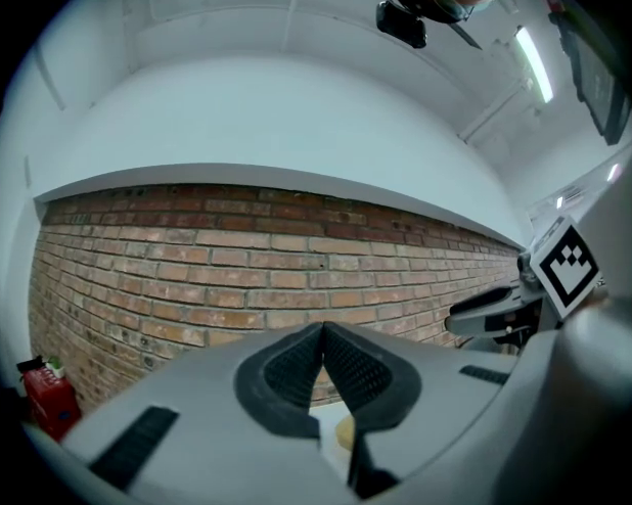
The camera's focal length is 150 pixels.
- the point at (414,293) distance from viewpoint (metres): 0.54
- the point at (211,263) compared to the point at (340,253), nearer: point at (211,263)
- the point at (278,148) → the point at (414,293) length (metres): 0.70
